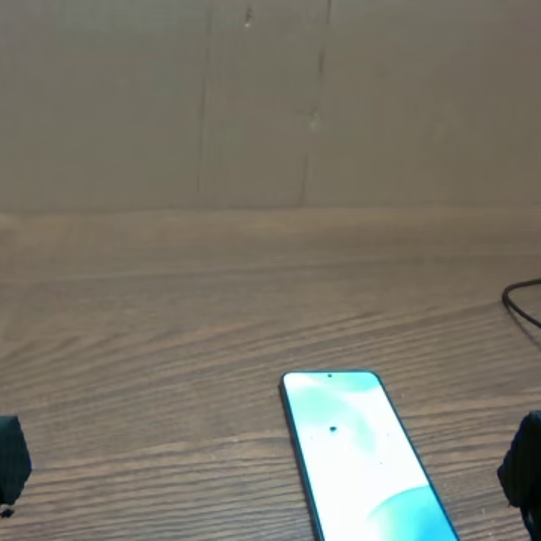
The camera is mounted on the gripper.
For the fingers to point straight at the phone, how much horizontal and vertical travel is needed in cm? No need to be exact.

7 centimeters to the right, then 16 centimeters down.

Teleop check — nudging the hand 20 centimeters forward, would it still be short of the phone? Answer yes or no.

No.

